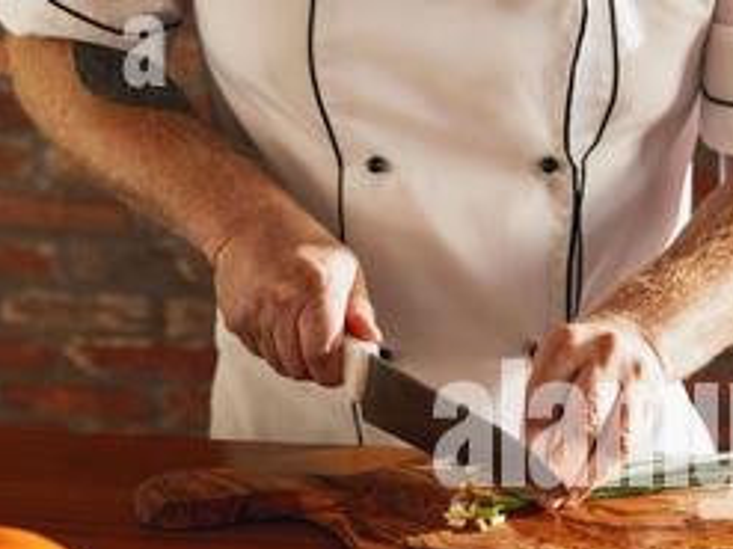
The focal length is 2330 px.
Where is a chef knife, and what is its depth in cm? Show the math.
Location: (437, 422)
Opposite edges: (345, 369), (550, 488)
Size in the image = √((550 − 345)² + (488 − 369)²) = 237 px
True size ≈ 15.6 cm
Depth = focal length × true size / size in the image = 2330 × 15.6 / 237 = 153.4 cm
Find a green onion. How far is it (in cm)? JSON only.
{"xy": [678, 479], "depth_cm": 160.1}
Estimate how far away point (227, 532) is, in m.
1.55
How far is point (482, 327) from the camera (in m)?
1.80
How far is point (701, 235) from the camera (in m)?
1.73
